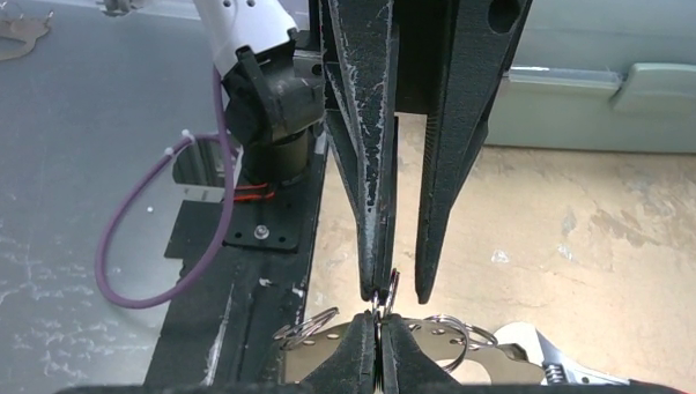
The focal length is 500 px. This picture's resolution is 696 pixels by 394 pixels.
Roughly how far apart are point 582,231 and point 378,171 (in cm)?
43.9

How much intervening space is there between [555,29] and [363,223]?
0.400 metres

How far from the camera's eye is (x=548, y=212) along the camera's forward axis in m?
0.517

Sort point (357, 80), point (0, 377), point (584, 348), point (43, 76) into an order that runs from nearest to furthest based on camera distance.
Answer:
point (357, 80)
point (0, 377)
point (584, 348)
point (43, 76)

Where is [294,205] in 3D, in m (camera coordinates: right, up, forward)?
(-0.052, -0.008, 0.499)

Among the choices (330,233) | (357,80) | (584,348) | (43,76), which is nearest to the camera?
(357,80)

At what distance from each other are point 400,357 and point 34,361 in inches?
15.80

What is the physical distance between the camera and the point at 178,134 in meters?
0.555

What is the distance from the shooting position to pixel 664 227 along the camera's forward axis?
0.512 meters

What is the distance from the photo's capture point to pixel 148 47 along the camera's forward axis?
64.9 centimetres

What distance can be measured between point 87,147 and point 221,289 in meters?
0.227

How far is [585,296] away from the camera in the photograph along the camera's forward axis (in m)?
0.454

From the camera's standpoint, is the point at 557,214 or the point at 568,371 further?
the point at 557,214

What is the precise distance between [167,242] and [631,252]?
0.455 metres

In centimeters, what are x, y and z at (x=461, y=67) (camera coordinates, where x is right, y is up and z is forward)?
(3.0, 3.4, 13.0)

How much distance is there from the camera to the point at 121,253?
459 millimetres

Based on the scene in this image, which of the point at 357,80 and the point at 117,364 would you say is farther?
the point at 117,364

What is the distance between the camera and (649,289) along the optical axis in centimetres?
46.1

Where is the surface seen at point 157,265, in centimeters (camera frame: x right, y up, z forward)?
(-16.6, -6.0, 45.3)

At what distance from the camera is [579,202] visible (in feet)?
1.730

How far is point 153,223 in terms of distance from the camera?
481 mm

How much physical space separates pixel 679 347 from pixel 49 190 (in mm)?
606

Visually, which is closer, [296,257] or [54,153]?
[296,257]
